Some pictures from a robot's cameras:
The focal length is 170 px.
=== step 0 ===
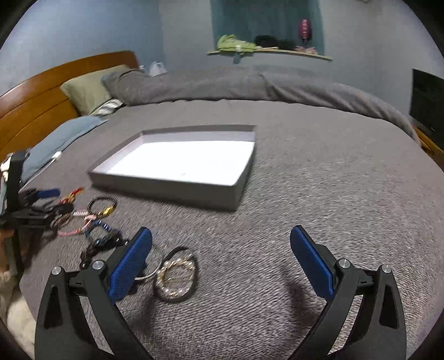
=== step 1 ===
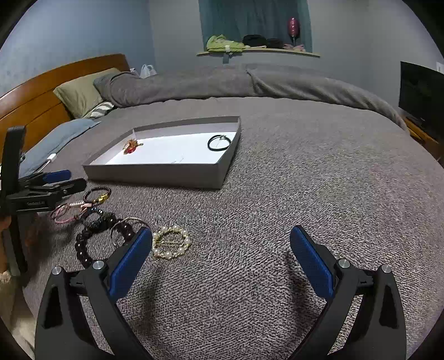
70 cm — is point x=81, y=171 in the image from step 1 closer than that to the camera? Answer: yep
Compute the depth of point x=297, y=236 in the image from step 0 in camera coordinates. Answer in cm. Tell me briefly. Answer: 10.0 cm or so.
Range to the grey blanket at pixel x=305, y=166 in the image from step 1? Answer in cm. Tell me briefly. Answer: Maybe 23.0 cm.
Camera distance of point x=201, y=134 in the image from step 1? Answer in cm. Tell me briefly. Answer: Looks like 36.4 cm.
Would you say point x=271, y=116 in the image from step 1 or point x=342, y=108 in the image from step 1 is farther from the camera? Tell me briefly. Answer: point x=342, y=108 in the image from step 1
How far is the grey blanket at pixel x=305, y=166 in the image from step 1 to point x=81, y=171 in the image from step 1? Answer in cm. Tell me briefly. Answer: Somewhere around 48.3 cm.
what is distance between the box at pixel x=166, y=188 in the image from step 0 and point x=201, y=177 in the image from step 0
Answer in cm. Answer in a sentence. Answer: I'd say 6.9 cm.
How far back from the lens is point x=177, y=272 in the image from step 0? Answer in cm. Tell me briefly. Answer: Looks like 13.3 cm.
